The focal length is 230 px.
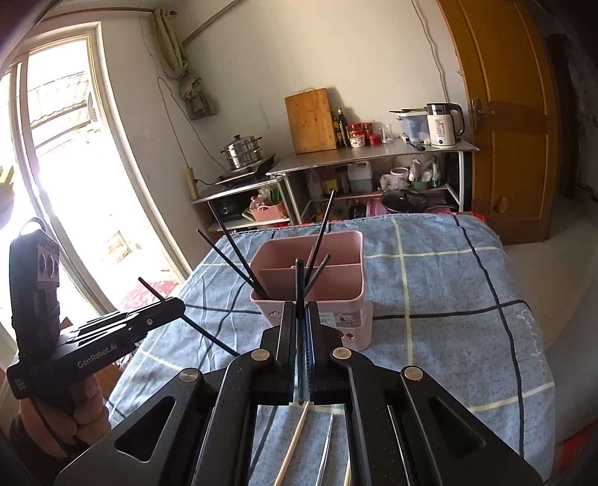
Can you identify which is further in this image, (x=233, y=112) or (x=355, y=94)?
(x=233, y=112)

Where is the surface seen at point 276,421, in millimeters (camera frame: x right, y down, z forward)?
(-27, 222, 239)

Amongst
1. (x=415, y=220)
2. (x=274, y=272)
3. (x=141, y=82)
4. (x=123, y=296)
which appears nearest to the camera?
(x=274, y=272)

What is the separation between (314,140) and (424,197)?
0.815m

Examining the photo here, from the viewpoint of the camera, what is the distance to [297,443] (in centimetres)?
20.7

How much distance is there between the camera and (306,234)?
0.604 meters

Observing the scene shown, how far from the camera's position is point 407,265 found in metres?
0.403

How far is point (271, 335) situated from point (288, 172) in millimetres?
1308

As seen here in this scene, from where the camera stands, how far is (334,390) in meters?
0.066

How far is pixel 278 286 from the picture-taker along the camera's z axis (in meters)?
0.320

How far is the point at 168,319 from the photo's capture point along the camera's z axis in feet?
0.551

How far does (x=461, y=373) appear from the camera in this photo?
207 mm

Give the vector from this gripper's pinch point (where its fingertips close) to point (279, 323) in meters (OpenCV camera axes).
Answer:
(-0.027, 0.065, 0.186)

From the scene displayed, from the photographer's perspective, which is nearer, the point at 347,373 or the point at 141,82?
the point at 347,373

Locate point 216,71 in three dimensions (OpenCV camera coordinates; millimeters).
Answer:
(-631, -1403, 1314)

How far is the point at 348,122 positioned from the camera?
1.373 meters

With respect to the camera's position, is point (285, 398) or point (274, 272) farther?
point (274, 272)

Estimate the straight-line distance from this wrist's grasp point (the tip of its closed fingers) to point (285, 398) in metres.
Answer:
0.065

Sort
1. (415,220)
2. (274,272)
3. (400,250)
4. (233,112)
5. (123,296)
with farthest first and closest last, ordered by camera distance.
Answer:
(123,296), (233,112), (415,220), (400,250), (274,272)

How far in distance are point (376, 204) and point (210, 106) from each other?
1497mm

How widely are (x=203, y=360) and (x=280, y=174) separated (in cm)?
113.4

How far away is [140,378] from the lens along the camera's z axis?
335 millimetres

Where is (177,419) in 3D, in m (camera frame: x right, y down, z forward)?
(-0.034, 0.047, 0.045)

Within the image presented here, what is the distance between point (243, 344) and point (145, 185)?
1.324 meters

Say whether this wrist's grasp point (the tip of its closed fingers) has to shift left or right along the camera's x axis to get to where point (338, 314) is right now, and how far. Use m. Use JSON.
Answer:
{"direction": "right", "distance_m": 0.048}

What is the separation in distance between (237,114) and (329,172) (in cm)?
86.0

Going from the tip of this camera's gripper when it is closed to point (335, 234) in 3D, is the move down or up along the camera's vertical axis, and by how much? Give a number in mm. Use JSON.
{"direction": "up", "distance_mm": 60}
